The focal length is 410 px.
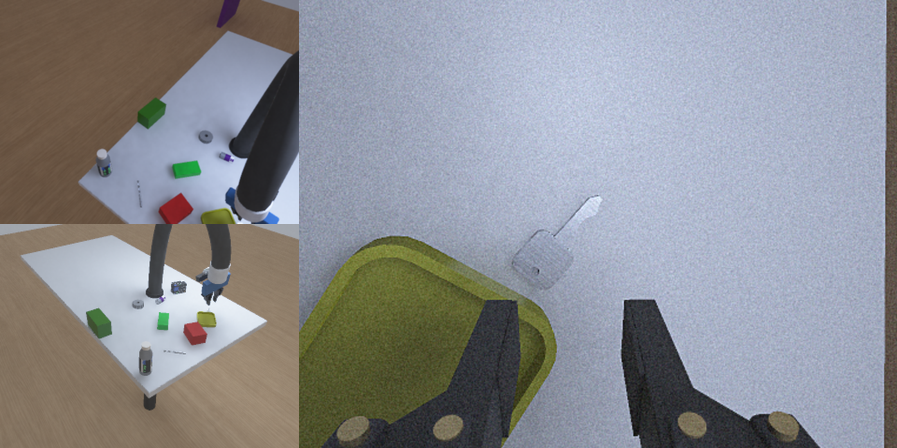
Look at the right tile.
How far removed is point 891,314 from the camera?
1.558 m

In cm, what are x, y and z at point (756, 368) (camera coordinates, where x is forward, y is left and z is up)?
(19.9, -7.4, -6.8)

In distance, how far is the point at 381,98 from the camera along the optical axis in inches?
5.22

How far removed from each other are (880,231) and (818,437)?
110 millimetres

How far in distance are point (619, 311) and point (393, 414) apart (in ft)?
0.309

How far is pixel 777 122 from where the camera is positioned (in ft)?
0.580

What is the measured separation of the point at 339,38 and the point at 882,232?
24.2cm

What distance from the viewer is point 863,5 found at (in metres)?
0.178

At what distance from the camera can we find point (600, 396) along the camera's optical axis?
0.585 ft

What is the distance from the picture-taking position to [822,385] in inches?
8.38

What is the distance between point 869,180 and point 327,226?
228 millimetres

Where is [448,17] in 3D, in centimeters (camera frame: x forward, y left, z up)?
(13.3, 5.1, 6.9)

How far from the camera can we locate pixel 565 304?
16.5cm

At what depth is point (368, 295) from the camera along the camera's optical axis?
14.1 cm

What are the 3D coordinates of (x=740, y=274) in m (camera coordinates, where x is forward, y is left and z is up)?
(0.186, -0.063, -0.022)

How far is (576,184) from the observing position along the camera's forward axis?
0.157m
